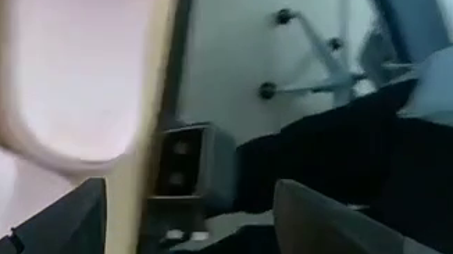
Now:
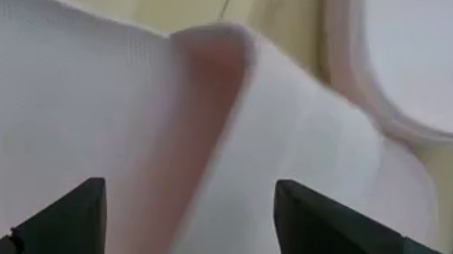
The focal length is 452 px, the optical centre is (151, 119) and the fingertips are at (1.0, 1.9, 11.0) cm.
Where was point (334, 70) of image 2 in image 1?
[0, 115]
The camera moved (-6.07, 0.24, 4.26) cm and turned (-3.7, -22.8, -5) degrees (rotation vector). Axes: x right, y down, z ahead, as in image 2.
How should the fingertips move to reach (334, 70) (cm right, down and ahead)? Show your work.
In image 1: (0, 115)
Lens distortion: small
Without the rotation = (0, 115) rotated by (3.7, 22.8, 5) degrees = (187, 81)
Disparity in x = 187 - 334 = -147 px
Pixels from centre = 187 - 151 = 36 px
Depth = (focal length * move right - pixels from centre * move ahead) / disparity = (452 * (-6.07) - 36 * 4.26) / (-147) = (-2743.64 - 153.36) / (-147) = -2897 / (-147) = 19.7 cm
Right of the camera = (x - centre x) * depth / focal length = (334 - 151) * 19.7 / 452 = 8.0 cm
Down from the camera = (y - centre y) * depth / focal length = (70 - 119) * 19.7 / 452 = -2.1 cm
Offset = (right, down, depth) - fingertips = (8.0, -2.1, 19.7) - (1.0, 1.9, 11.0) = (7.0, -4.0, 8.7) cm
Would the fingertips close on that exact spot? no
